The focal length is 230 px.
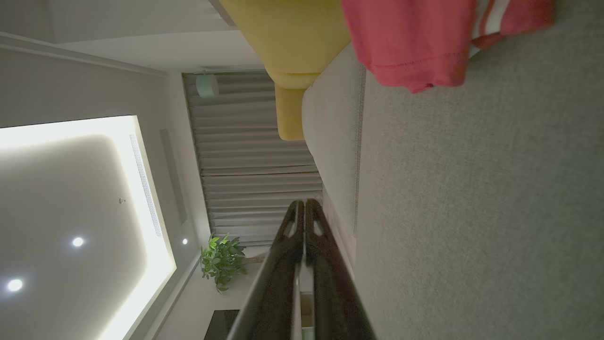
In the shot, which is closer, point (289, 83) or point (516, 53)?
point (516, 53)

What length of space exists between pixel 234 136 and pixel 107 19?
2.18 meters

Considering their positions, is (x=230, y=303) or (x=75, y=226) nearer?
(x=75, y=226)

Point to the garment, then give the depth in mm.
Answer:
(415, 43), 161 mm

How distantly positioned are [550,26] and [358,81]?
0.47 m

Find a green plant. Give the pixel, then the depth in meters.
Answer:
[222, 259], 3.314 meters

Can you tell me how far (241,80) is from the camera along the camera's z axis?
10.995 feet

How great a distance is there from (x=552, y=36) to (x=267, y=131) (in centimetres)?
366.6

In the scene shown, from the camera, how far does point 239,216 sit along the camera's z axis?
4.06 metres

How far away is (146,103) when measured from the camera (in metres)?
2.90

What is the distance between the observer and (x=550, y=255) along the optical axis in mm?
103

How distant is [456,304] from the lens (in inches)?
6.42

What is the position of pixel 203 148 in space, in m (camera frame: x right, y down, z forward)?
(-1.557, -0.625, 3.653)

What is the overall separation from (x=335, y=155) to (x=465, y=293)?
591mm

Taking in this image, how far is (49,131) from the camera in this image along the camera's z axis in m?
1.62

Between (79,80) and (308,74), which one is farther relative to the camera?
(79,80)

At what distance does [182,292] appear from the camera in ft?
10.72

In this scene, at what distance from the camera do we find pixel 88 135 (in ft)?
6.69

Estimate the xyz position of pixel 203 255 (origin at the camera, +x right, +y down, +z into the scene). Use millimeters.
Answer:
(-1495, 1007, 3502)
